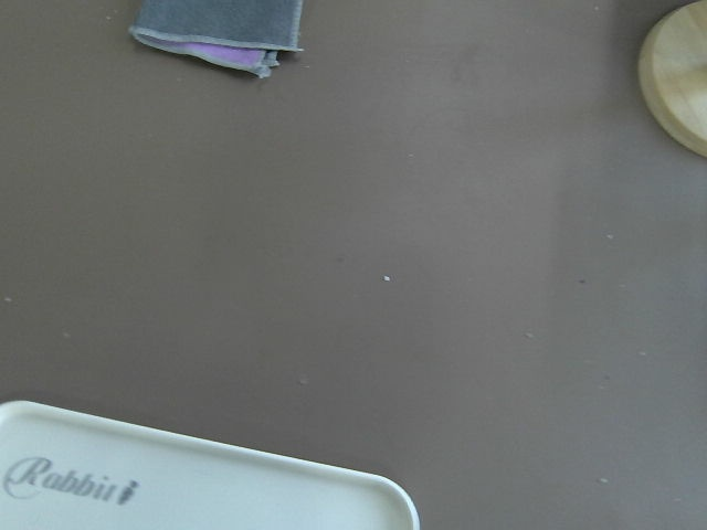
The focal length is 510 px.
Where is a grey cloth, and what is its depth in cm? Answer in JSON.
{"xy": [236, 33], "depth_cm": 41.6}
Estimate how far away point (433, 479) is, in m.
0.355
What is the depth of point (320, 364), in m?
0.369
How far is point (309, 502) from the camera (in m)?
0.345
